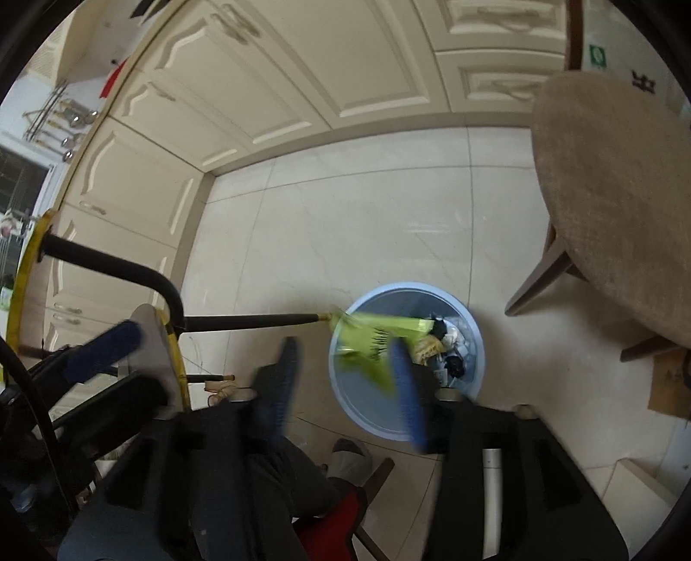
(1) the depth at pixel column 265, row 244? Use inches.
Solution: 36.5
(2) the depth at pixel column 114, row 304? Use inches.
Solution: 33.6
(3) the depth at pixel column 398, row 167? Use inches.
Solution: 29.6
(4) the depth at pixel column 353, row 462? Use inches.
Solution: 21.2
(5) the depth at pixel column 411, row 269? Use inches.
Solution: 26.4
(6) the depth at pixel column 160, row 452? Use inches.
Solution: 1.8
(7) What distance separates pixel column 353, row 146 from the camera? Use inches.
Solution: 33.5
(8) How far is pixel column 160, row 452 to pixel column 353, row 462? Use inches.
Solution: 25.2
